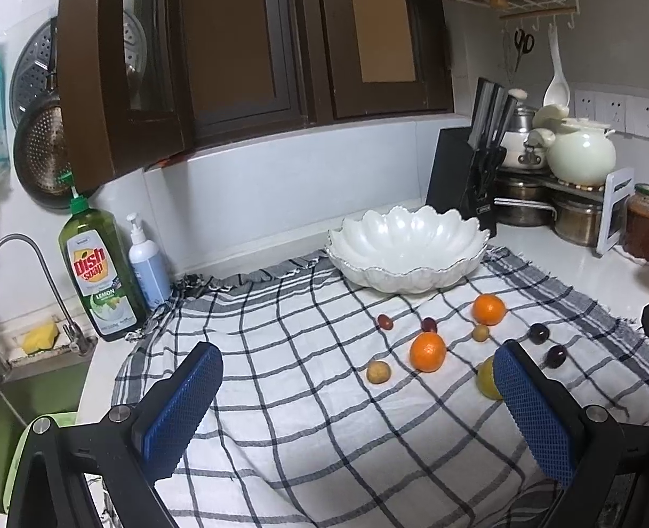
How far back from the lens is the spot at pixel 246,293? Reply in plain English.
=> The spot at pixel 246,293 lies at roughly 22.7 inches from the camera.
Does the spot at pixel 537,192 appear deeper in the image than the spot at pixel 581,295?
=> Yes
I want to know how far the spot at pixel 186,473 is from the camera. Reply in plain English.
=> From the viewpoint of this photo, the spot at pixel 186,473 is 10.1 inches away.
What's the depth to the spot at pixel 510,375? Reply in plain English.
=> The depth of the spot at pixel 510,375 is 3.6 inches.
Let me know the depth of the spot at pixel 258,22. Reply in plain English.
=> From the look of it, the spot at pixel 258,22 is 23.4 inches from the camera.
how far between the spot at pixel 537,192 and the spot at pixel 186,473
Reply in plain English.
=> The direct distance between the spot at pixel 537,192 and the spot at pixel 186,473 works out to 31.0 inches.
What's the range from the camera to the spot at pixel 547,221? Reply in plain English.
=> From the look of it, the spot at pixel 547,221 is 24.9 inches from the camera.
